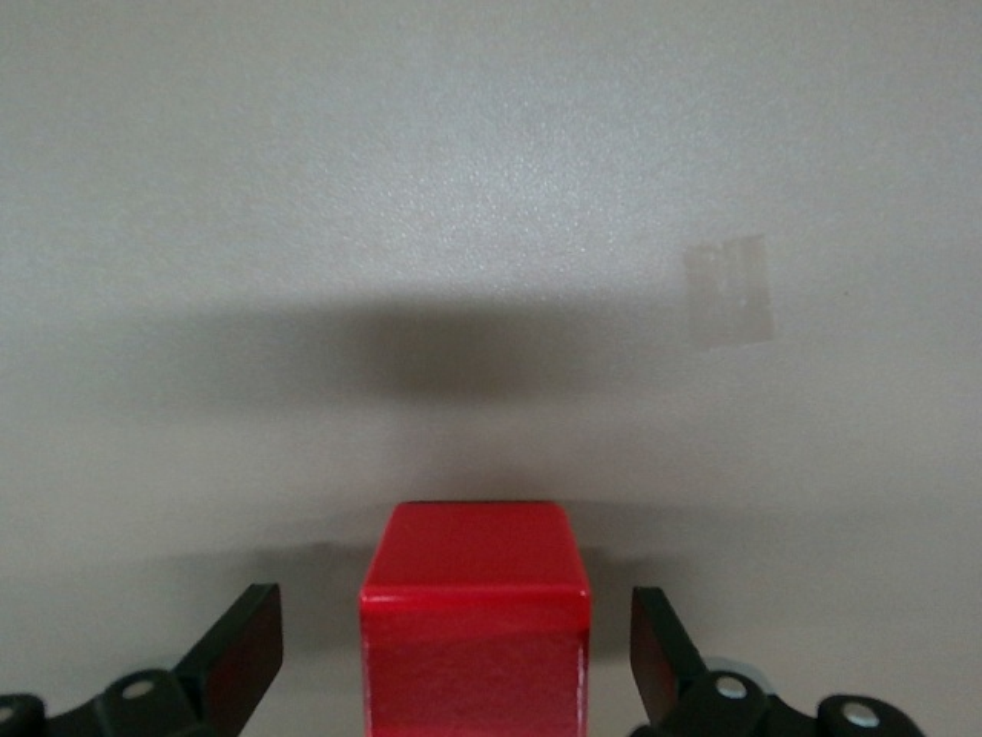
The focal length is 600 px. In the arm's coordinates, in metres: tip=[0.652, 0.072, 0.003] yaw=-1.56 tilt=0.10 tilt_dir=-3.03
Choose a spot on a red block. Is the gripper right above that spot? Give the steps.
Red block: at (476, 591)
Spot straight below the gripper: (458, 600)
Error right in the picture ~ 0.006 m
Error up in the picture ~ 0.023 m
Picture right, in the arm's axes = (cos(yaw), sin(yaw)) = (cos(-1.56), sin(-1.56)) = (0.011, -1.000)
Picture up, in the arm's axes = (-sin(yaw), cos(yaw)) = (1.000, 0.011)
Move = error right * picture right + error up * picture up = 0.006 * (0.011, -1.000) + 0.023 * (1.000, 0.011) = (0.023, -0.006) m
Goal = tip + move = (0.652, 0.072) + (0.023, -0.006) = (0.675, 0.066) m
Distance to move = sqrt(0.023**2 + (-0.006)**2) = 0.024 m
Lined up (within 0.02 m)? 0.024 >= 0.02, so no
